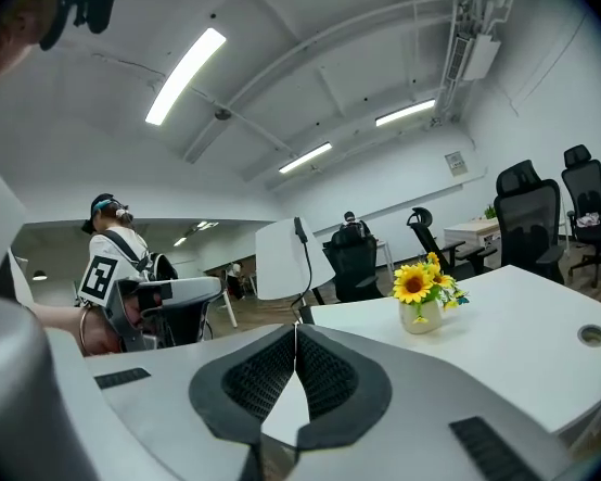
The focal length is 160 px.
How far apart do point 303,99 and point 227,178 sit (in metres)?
2.402

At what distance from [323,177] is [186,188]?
10.948 ft

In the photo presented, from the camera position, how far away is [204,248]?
5169 mm

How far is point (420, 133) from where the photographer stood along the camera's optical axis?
302.5 cm

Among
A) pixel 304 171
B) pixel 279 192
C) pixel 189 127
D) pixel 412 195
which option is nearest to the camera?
pixel 189 127

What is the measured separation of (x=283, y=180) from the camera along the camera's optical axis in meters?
4.560

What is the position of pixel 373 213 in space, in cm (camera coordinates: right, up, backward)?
(180.8, 67.6, -388.2)

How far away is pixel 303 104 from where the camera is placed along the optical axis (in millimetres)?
2479

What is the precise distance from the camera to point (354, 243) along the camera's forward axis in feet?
4.869

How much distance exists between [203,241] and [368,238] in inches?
216.53

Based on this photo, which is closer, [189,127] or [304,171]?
[189,127]

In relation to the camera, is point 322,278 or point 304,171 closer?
point 322,278

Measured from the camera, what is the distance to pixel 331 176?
166.60 inches

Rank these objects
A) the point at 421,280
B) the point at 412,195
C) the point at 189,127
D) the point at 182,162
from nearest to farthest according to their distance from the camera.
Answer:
the point at 421,280 → the point at 189,127 → the point at 182,162 → the point at 412,195

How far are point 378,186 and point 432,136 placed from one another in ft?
5.989

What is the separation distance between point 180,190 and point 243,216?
5.152 ft

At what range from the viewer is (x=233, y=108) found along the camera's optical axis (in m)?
2.109

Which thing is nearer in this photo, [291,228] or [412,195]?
[291,228]

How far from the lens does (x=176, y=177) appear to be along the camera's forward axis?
2579 millimetres

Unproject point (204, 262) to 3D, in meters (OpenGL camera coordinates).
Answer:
(-3.264, -0.726, -5.092)

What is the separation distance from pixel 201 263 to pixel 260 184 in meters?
3.344

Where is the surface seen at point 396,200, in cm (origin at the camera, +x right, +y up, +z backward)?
(226.1, 95.5, -355.3)

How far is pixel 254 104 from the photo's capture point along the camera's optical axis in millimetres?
2164
